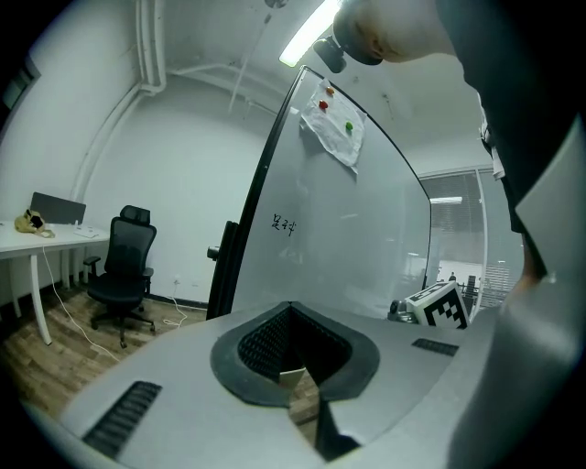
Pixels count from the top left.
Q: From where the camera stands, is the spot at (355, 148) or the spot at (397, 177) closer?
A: The spot at (355, 148)
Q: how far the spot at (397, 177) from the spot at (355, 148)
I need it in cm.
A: 28.7cm
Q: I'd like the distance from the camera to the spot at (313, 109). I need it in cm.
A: 28.2cm
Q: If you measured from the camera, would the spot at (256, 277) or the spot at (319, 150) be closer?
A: The spot at (256, 277)
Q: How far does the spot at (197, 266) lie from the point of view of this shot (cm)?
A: 151.5cm
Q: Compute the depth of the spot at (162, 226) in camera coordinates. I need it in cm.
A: 127.7cm
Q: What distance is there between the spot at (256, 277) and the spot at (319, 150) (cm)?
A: 30.0cm
